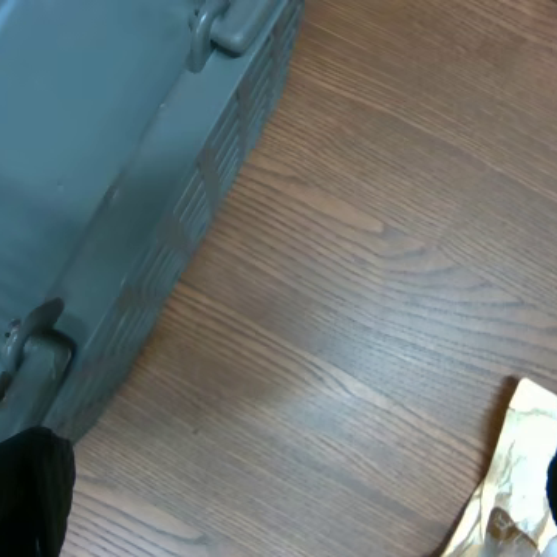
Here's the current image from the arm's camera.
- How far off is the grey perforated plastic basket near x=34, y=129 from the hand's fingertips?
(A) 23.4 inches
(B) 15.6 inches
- B
